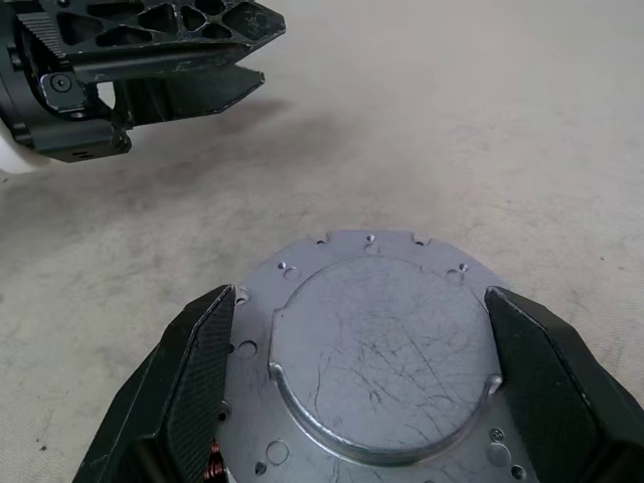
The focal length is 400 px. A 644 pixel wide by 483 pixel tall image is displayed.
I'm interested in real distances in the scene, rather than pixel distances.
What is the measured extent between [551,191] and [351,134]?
0.319 ft

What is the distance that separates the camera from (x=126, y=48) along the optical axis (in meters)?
0.12

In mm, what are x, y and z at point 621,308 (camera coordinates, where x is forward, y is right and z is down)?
(128, 99, 22)

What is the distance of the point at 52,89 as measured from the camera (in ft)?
0.42

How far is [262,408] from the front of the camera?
88 mm

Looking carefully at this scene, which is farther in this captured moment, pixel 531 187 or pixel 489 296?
pixel 531 187

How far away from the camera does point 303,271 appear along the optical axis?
0.11 meters

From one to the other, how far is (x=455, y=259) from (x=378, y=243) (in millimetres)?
23

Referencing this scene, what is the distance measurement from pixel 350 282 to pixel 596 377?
0.188ft

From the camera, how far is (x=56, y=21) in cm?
11.9

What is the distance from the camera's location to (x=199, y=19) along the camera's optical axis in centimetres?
13.0

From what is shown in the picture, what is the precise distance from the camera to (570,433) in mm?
66

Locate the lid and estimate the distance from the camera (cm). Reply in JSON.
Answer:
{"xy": [377, 347], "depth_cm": 9.3}

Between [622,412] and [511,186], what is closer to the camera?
[622,412]

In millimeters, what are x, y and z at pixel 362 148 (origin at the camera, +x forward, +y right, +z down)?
(199, 23, -47)

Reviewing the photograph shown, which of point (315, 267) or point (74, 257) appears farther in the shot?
point (74, 257)

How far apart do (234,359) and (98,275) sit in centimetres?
10.5

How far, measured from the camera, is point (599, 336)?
12.3 centimetres
